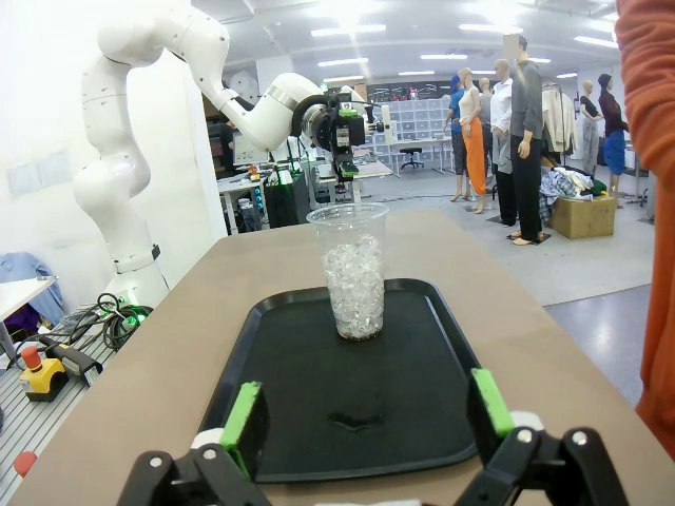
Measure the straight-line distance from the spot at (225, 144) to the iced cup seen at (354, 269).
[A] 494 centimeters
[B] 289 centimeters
[A]
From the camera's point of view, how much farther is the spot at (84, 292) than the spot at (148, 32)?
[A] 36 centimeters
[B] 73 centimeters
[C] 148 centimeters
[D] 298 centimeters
[C]
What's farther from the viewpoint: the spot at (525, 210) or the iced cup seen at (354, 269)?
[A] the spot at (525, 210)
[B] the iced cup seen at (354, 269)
[A]
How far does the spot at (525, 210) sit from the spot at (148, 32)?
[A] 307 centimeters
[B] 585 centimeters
[A]
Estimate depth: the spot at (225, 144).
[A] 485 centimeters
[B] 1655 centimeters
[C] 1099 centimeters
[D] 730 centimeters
[A]
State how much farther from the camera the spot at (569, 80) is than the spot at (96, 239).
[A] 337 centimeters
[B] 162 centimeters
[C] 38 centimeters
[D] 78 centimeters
[A]
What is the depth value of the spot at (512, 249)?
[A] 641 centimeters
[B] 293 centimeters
[B]
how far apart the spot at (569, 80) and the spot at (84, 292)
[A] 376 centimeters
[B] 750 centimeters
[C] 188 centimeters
[B]
